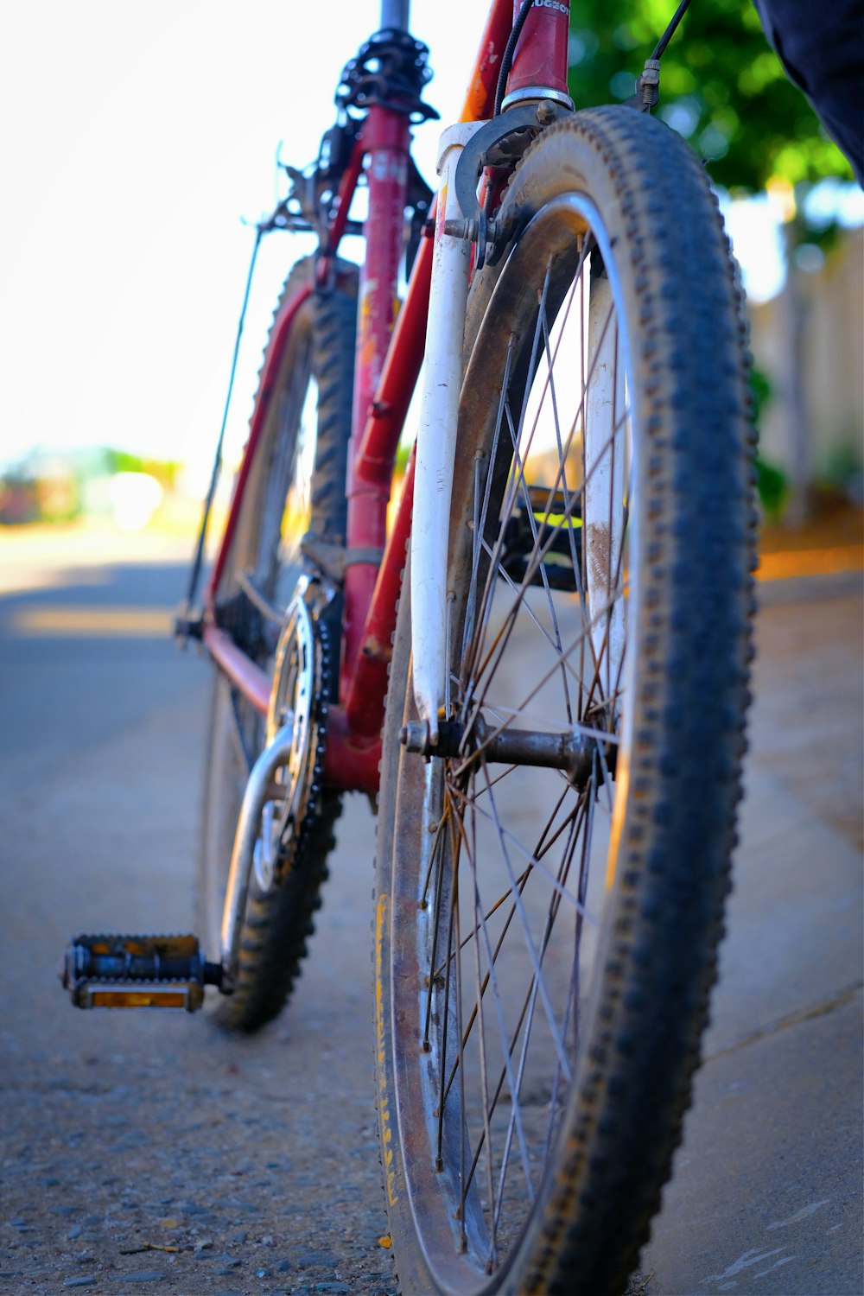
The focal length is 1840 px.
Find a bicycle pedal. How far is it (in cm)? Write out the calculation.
Pixel: (137, 972)
Edge pixels: (59, 971), (220, 974)
Span in the image = sqrt((220 - 59)**2 + (974 - 971)**2) = 161 px
Physical span ~ 11.5 cm
Depth = focal length * physical span / span in the image = 1840 * 11.5 / 161 = 131.4 cm
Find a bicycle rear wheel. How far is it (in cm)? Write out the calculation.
Pixel: (256, 624)
Edge pixels: (240, 1028), (313, 266)
Span in the image = sqrt((313 - 240)**2 + (1028 - 266)**2) = 765 px
Physical span ~ 66.2 cm
Depth = focal length * physical span / span in the image = 1840 * 66.2 / 765 = 159.2 cm
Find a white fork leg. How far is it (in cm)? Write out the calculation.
Pixel: (436, 438)
Edge pixels: (431, 739), (452, 127)
Span in the image = sqrt((452 - 431)**2 + (739 - 127)**2) = 612 px
Physical span ~ 34.8 cm
Depth = focal length * physical span / span in the image = 1840 * 34.8 / 612 = 104.6 cm
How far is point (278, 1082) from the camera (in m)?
1.414
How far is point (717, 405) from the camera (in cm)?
83.2
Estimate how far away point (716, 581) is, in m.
0.818
